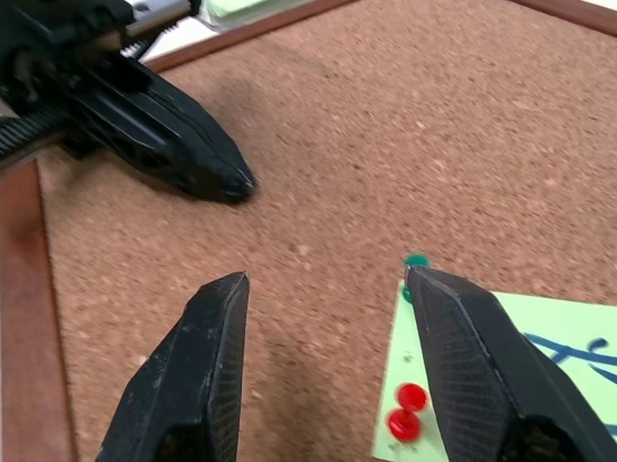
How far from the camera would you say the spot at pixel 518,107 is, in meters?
0.181 meters.
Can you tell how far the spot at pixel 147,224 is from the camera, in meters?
0.160 meters.
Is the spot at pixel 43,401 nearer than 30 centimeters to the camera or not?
Yes.
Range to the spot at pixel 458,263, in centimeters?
13.3 centimeters.
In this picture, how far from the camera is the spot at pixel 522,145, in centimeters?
16.6 centimeters.
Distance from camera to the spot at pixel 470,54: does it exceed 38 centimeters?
No.
